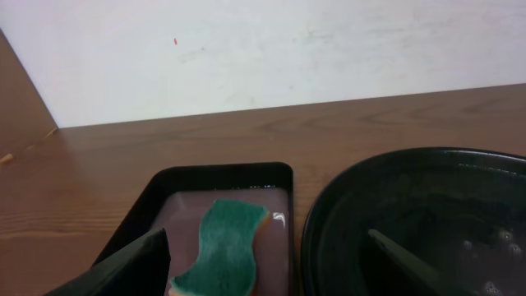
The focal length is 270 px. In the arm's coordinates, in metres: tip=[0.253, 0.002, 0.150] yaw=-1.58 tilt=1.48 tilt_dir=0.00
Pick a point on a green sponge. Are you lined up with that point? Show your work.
Green sponge: pixel (219, 275)
Spot straight below the gripper: below the picture
Offset right in the picture: about -0.055 m
Offset up in the picture: about 0.080 m
Picture right, in the arm's axes = (cos(yaw), sin(yaw)) = (cos(-1.58), sin(-1.58)) = (-0.009, -1.000)
Picture up, in the arm's axes = (-sin(yaw), cos(yaw)) = (1.000, -0.009)
Move = offset right * picture right + offset up * picture up = -0.055 * (-0.009, -1.000) + 0.080 * (1.000, -0.009) = (0.080, 0.054) m
Goal = tip + move = (0.253, 0.002) + (0.080, 0.054) = (0.333, 0.056) m
Distance to move = sqrt(0.080^2 + 0.054^2) = 0.097 m
Lined up (within 0.02 m)? 0.097 >= 0.02, so no
